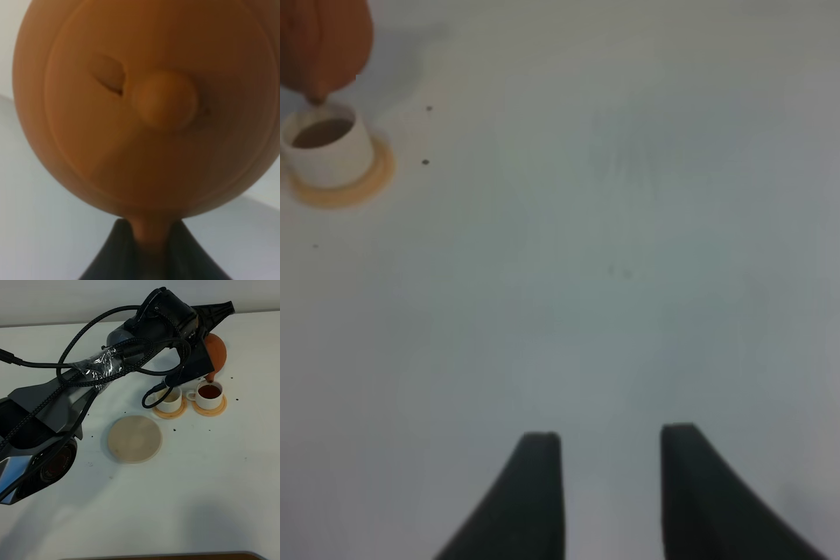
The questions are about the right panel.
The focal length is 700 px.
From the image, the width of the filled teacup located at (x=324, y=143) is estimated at 5.5 centimeters.
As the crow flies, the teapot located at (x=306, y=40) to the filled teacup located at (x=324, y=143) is 7.4 centimeters.
